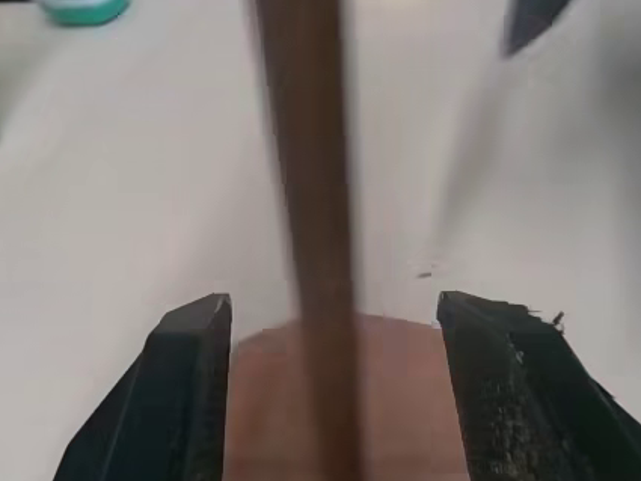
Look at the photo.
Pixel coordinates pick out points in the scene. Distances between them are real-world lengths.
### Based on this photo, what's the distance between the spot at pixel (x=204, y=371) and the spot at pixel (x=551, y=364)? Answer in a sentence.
The real-world distance between the spot at pixel (x=204, y=371) and the spot at pixel (x=551, y=364) is approximately 0.043 m.

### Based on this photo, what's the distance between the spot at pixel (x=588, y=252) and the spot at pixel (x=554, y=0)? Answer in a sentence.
The real-world distance between the spot at pixel (x=588, y=252) and the spot at pixel (x=554, y=0) is approximately 0.099 m.

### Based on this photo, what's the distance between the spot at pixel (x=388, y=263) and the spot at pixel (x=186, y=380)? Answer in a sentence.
The real-world distance between the spot at pixel (x=388, y=263) and the spot at pixel (x=186, y=380) is approximately 0.179 m.

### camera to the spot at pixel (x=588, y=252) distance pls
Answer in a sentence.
Along the camera's viewing axis, the spot at pixel (x=588, y=252) is 0.240 m out.

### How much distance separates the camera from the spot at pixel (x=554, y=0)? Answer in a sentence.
In camera coordinates, the spot at pixel (x=554, y=0) has a depth of 0.189 m.

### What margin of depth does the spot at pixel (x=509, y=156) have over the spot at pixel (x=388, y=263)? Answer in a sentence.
Compared with the spot at pixel (x=388, y=263), the spot at pixel (x=509, y=156) is farther from the lens by 0.040 m.

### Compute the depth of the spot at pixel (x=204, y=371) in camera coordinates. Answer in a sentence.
The distance from the camera to the spot at pixel (x=204, y=371) is 0.077 m.

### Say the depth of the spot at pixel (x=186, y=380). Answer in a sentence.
From the lens, the spot at pixel (x=186, y=380) is about 0.071 m away.

